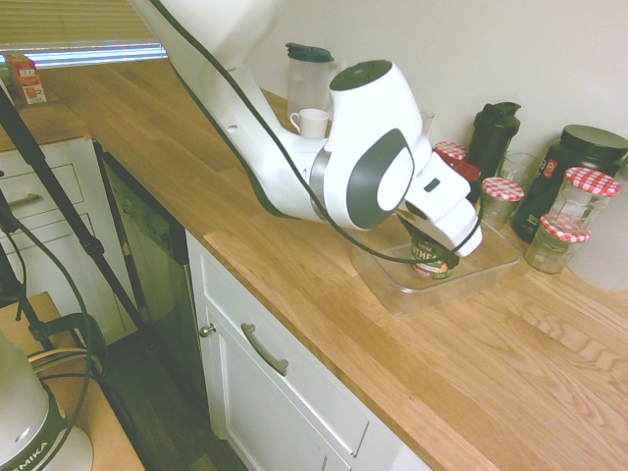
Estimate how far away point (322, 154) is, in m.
0.387
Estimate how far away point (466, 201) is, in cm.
45.6
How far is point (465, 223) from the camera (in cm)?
45.8
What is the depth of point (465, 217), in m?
0.455
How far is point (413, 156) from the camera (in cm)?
40.1
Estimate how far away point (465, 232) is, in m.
0.463
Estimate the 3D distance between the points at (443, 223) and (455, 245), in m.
0.040
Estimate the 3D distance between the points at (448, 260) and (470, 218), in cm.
13.7
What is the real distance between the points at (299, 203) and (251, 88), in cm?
12.5
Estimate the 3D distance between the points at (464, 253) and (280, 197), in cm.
24.2
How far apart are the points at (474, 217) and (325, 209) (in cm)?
19.3
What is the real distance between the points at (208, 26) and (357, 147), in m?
0.175
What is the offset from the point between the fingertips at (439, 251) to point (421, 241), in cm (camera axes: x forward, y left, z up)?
2.0, 2.3, 1.6
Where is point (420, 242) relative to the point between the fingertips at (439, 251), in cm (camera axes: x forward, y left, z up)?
2.0, 2.5, 1.4
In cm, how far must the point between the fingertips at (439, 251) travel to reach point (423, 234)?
3.9
